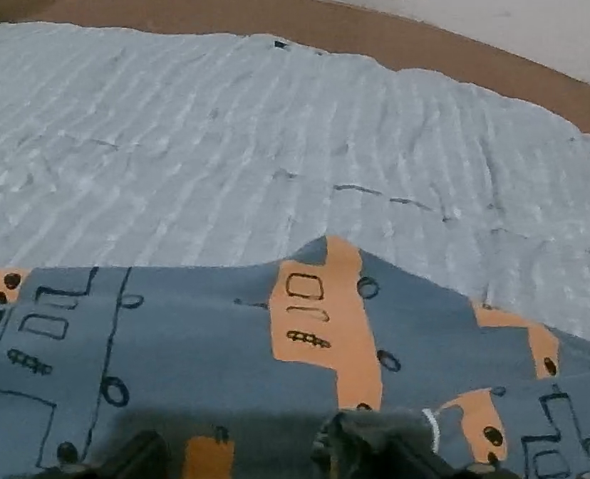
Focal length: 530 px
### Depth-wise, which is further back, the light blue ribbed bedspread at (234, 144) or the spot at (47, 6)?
The spot at (47, 6)

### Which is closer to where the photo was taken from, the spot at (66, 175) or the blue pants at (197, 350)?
The blue pants at (197, 350)

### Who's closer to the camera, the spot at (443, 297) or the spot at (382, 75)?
The spot at (443, 297)

